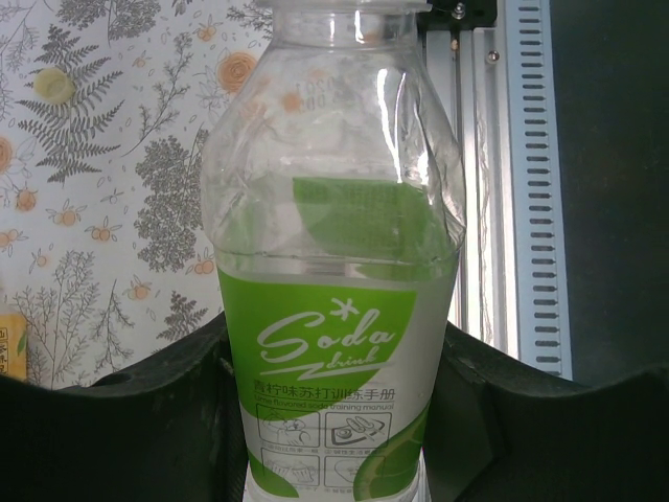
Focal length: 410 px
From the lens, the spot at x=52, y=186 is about 36 cm away.
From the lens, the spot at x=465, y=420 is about 8 cm away.
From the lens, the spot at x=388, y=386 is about 9 cm away.
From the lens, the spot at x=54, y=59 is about 38 cm away.
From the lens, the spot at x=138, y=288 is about 34 cm away.
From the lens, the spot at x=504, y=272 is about 33 cm away.
